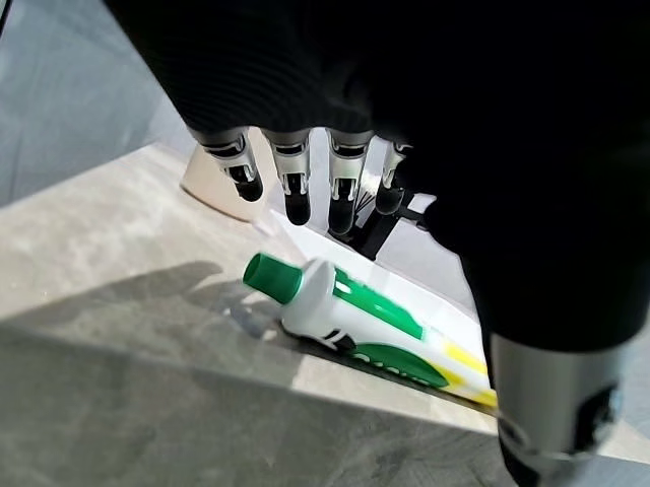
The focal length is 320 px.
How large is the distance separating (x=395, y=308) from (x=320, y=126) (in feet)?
0.421

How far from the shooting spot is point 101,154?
18.45 inches

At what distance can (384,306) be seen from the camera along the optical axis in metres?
0.185

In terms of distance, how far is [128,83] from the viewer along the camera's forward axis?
0.450 m

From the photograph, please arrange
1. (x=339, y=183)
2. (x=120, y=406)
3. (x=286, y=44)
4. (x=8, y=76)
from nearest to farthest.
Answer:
(x=286, y=44)
(x=120, y=406)
(x=339, y=183)
(x=8, y=76)

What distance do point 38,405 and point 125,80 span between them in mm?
493

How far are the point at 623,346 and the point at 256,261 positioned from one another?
0.150 m

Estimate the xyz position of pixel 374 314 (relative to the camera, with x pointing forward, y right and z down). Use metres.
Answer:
(0.178, 0.024, 0.030)

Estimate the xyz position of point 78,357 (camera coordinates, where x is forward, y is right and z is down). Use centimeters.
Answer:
(10.9, -8.7, 3.3)

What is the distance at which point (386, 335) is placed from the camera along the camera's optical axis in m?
0.180

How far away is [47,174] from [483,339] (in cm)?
59.8

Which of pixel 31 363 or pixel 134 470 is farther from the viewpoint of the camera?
pixel 134 470

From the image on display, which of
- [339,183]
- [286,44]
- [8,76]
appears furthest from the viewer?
[8,76]

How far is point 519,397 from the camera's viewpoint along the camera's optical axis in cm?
8.0

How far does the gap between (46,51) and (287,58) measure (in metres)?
0.548

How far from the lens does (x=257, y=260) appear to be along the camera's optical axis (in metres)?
0.174

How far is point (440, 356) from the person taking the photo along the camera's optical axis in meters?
0.203

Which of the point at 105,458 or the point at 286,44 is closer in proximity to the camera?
the point at 286,44

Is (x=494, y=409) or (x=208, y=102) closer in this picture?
(x=208, y=102)

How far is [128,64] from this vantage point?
44.1 cm

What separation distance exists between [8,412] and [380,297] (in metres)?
0.166

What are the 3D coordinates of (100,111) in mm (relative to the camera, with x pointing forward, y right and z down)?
(449, -328, -214)

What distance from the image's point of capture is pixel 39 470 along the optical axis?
120mm
